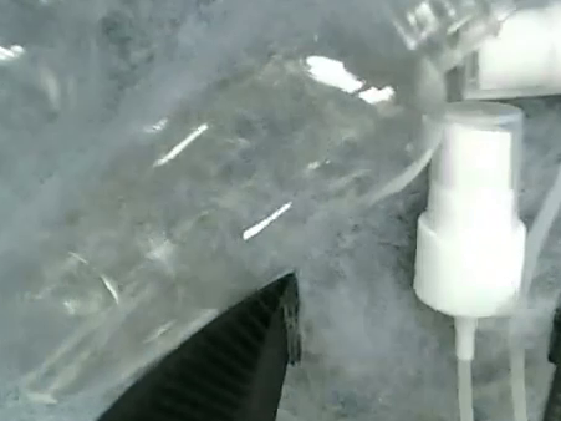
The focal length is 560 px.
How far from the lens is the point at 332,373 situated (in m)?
0.160

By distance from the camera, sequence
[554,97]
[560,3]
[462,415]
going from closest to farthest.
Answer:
[560,3] → [554,97] → [462,415]

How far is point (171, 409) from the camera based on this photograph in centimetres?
9.4

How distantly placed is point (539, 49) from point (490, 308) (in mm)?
56

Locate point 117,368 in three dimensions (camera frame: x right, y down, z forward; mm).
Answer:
(-46, 45, 164)

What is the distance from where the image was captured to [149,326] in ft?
0.518

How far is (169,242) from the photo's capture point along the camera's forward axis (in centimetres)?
14.8

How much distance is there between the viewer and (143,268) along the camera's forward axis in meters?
0.151

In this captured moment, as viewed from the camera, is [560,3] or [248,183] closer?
[560,3]

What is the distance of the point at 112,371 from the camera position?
16.4cm

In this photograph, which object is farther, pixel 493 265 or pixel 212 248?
pixel 212 248

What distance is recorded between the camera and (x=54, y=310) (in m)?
0.158

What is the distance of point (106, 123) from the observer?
13.8 centimetres

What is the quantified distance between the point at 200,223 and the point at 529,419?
0.110 metres

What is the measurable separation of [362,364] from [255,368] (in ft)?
0.199

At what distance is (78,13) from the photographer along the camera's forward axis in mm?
129

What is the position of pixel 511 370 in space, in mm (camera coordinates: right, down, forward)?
(65, 45, 154)

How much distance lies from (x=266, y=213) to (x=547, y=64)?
0.238 feet

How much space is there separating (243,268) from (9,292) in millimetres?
64

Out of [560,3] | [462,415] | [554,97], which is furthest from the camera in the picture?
[462,415]

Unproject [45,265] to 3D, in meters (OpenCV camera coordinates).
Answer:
(-0.062, 0.015, 0.153)

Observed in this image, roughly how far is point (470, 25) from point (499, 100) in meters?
0.019

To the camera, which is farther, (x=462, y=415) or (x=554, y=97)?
(x=462, y=415)
